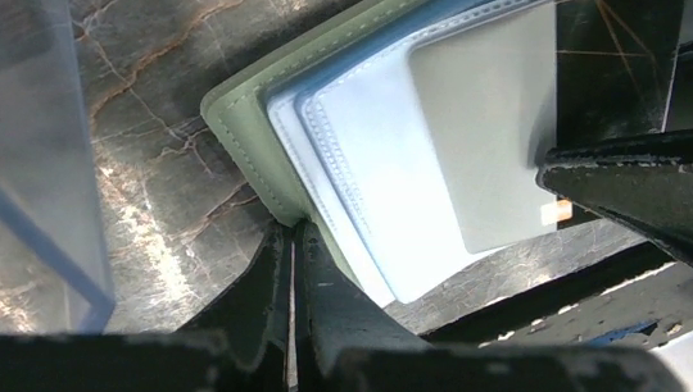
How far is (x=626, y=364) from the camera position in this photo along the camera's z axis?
35 millimetres

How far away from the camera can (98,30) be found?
0.092 metres

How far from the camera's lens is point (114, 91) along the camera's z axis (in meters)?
0.102

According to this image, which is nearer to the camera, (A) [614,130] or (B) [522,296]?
(A) [614,130]

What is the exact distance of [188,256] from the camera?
0.472ft

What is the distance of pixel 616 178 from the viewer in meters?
0.126

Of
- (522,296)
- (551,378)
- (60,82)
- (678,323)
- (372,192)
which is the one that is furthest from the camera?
(678,323)

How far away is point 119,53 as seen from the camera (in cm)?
9.7

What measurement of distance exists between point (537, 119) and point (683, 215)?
0.119 ft

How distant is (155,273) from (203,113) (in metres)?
0.053

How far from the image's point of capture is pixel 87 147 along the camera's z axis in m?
0.108

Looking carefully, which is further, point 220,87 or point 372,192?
point 372,192

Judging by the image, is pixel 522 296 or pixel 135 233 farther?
pixel 522 296

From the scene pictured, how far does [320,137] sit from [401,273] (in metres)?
0.058

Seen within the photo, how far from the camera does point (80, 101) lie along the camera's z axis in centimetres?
10.0

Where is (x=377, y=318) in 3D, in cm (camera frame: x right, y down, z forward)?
(0.5, 1.9, 8.7)

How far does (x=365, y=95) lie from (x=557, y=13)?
0.043 m

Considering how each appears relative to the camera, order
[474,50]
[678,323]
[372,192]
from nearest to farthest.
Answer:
[474,50]
[372,192]
[678,323]

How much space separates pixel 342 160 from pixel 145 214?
0.048m

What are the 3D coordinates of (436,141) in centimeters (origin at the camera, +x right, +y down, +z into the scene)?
(2.2, -1.3, 13.7)

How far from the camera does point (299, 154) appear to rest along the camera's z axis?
12.6 centimetres

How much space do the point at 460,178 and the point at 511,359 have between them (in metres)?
0.115

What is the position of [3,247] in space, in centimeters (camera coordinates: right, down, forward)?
(-7.6, 1.2, 11.8)
